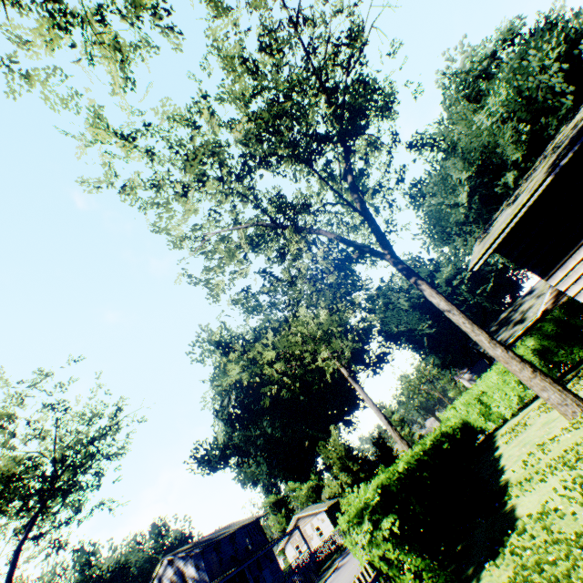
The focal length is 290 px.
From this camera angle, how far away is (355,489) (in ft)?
21.1

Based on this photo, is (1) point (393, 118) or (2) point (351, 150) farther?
(1) point (393, 118)

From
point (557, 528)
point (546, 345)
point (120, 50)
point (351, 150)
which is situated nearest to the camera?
point (557, 528)

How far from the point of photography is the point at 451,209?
30.4 meters

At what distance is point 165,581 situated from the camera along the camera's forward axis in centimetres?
3222

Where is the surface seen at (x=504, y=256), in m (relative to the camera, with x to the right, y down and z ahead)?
(6.31, -1.04, 8.65)

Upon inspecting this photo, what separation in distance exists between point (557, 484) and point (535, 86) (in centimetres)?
2867

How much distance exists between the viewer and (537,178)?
25.8 ft

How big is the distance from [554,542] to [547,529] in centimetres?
43

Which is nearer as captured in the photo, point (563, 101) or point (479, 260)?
point (479, 260)

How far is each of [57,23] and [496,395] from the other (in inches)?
1069

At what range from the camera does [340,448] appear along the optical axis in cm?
1369

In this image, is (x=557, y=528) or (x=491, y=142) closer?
(x=557, y=528)

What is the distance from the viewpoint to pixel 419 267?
52.3m

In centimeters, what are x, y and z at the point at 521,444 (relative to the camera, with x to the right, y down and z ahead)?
(941, 624, 1193)

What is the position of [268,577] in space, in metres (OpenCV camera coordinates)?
(-2.70, 33.29, 33.88)

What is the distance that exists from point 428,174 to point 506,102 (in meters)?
10.0

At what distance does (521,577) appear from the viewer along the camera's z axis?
14.8 feet

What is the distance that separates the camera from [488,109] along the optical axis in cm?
2464

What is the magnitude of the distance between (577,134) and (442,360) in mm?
57387

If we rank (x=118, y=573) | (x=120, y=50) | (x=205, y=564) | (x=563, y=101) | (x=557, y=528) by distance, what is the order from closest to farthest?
(x=557, y=528)
(x=120, y=50)
(x=563, y=101)
(x=205, y=564)
(x=118, y=573)

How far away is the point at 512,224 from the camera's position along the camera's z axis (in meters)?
7.46

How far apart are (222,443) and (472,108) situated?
156 ft
